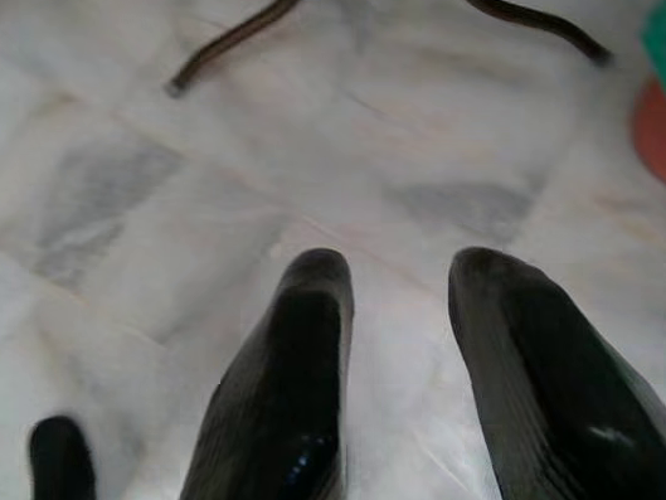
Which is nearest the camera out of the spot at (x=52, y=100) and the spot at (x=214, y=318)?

The spot at (x=214, y=318)

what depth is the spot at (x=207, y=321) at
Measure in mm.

Approx. 678 millimetres

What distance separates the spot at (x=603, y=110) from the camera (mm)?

Approx. 771 millimetres

